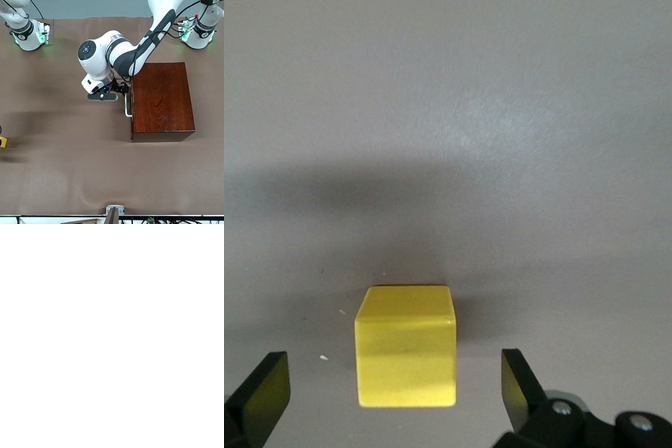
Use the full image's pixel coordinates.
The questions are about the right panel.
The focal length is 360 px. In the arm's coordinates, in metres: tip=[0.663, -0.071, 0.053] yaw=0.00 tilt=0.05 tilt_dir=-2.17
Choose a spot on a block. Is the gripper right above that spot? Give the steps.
Block: pixel (403, 346)
Spot straight below the gripper: (398, 341)
Gap right in the picture ≈ 0.003 m
Gap up in the picture ≈ -0.003 m
Picture right, in the arm's axes = (cos(yaw), sin(yaw)) = (cos(0.00), sin(0.00)) = (1.000, 0.000)
Picture up, in the arm's axes = (-sin(yaw), cos(yaw)) = (0.000, 1.000)
Move = gap right × picture right + gap up × picture up = 0.003 × (1.000, 0.000) + (-0.003) × (0.000, 1.000) = (0.003, -0.003) m
New position = tip + move = (0.663, -0.071) + (0.003, -0.003) = (0.666, -0.074) m
Distance to move = √(0.003² + (-0.003)²) = 0.004 m
Lined up (within 0.02 m)? 0.004 < 0.02, so yes
